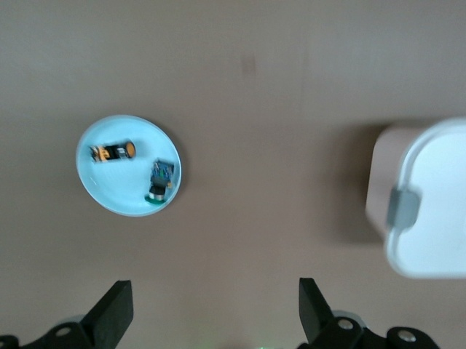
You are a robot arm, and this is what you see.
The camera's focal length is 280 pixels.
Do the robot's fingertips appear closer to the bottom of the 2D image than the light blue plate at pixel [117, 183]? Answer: yes
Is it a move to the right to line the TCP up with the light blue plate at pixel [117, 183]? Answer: no
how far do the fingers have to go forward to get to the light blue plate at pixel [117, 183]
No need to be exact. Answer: 0.37 m
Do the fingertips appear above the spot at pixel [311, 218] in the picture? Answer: no
